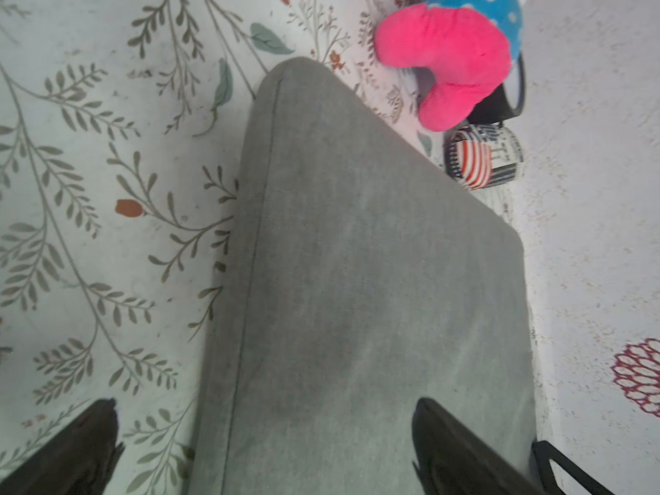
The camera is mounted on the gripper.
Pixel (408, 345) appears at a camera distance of 201 mm.
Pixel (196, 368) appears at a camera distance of 138 mm.
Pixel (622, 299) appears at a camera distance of 541 mm.
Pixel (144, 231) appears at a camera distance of 121 mm.
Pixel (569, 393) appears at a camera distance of 656 mm.
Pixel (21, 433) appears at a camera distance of 92 mm.
